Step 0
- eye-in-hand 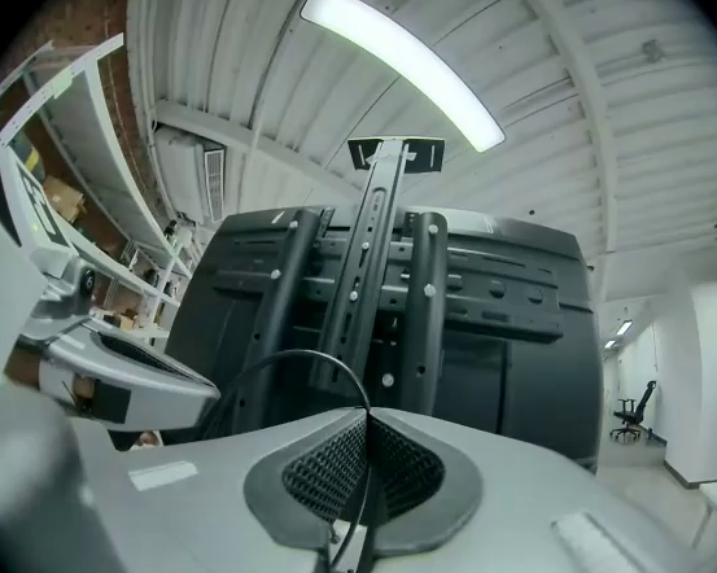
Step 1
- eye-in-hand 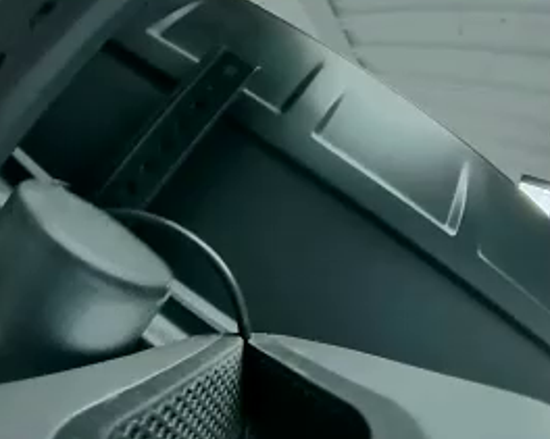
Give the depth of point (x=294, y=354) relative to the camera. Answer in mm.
roughly 100 millimetres
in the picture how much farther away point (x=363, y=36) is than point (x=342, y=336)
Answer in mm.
roughly 1472 millimetres
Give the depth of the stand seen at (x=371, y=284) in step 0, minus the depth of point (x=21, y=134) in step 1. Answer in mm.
187 millimetres
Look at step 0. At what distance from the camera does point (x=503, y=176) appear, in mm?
roughly 1324 millimetres
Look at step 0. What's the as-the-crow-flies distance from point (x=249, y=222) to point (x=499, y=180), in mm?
roughly 1868 millimetres
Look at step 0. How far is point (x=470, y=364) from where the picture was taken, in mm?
roughly 287 millimetres
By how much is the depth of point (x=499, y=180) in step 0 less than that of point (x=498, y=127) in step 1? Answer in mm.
232 millimetres
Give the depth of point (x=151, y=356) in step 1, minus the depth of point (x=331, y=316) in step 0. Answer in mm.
-192 millimetres
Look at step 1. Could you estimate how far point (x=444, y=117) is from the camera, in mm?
roughly 1834 millimetres
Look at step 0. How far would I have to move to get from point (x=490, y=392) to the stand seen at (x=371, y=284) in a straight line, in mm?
roughly 269 millimetres
